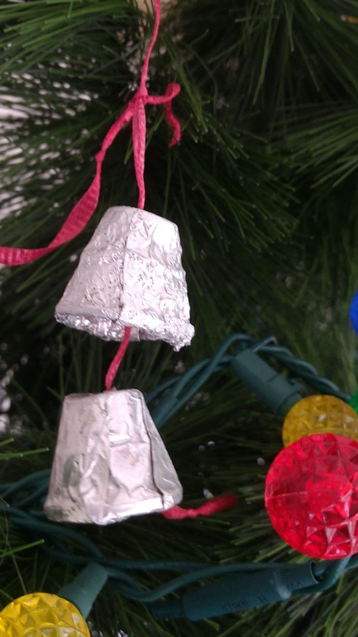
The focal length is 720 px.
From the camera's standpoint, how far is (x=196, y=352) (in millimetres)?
397

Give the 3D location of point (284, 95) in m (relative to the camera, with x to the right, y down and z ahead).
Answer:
(0.06, -0.12, 0.39)

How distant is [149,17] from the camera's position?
331 millimetres

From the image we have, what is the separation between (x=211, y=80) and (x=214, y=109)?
0.04 metres

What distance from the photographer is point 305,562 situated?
0.88 feet

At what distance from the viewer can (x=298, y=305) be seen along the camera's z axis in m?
0.41

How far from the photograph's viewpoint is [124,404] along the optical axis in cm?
26

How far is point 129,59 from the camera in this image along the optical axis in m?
0.35

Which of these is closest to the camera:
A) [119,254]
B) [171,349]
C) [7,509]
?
[119,254]

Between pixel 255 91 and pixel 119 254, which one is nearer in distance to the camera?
pixel 119 254

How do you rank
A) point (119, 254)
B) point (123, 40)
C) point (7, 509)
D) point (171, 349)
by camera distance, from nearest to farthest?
1. point (119, 254)
2. point (7, 509)
3. point (123, 40)
4. point (171, 349)

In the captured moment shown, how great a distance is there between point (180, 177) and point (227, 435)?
13 centimetres

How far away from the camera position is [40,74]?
347 mm

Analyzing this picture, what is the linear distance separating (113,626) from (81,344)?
16 centimetres

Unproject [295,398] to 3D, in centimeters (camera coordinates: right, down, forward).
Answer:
(5, 4, 32)

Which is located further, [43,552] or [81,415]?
[43,552]

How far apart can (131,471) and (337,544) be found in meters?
0.07

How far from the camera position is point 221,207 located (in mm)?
366

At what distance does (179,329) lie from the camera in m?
0.25

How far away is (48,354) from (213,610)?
253 millimetres

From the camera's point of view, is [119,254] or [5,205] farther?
[5,205]

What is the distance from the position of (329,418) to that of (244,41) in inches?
7.6

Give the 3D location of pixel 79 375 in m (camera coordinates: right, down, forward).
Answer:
(-0.05, 0.03, 0.39)
